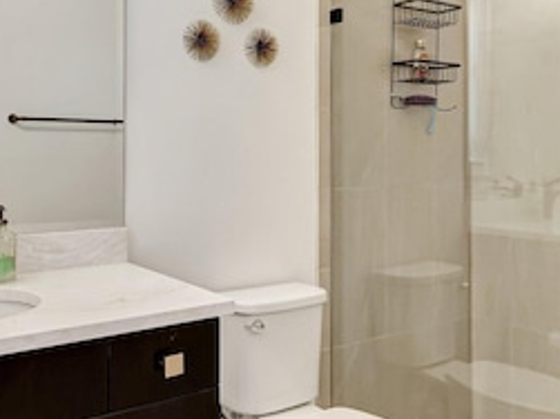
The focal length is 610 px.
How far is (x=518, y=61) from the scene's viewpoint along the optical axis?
1.94 m

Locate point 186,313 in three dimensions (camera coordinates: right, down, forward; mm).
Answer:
(-208, 218, 1315)

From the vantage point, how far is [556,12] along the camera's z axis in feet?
5.95

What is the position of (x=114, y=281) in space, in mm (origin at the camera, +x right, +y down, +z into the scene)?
(-429, 182, 1543)

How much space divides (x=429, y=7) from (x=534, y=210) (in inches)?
30.0

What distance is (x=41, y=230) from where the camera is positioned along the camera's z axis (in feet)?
5.39

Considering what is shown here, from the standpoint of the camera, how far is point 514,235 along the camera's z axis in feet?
6.93

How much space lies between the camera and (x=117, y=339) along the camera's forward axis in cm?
122

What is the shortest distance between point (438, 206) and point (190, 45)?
1.05 meters

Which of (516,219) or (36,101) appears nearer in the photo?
(36,101)

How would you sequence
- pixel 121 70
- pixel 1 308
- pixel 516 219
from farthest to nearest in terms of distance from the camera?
pixel 516 219 > pixel 121 70 > pixel 1 308

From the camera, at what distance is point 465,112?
2.13 metres

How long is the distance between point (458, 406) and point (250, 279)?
2.86 ft

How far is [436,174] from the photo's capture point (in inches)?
89.1

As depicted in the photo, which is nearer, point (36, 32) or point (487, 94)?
point (36, 32)

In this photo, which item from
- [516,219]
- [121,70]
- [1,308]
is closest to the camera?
[1,308]

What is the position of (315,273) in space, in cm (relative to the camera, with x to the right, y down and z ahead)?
(11, 22, 229)

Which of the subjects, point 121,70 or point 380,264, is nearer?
point 121,70

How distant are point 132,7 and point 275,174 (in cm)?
76

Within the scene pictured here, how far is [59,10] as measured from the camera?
1621 mm

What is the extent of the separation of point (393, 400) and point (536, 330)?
1.86 feet

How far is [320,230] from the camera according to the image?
2.30 meters

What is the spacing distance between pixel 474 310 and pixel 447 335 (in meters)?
0.13
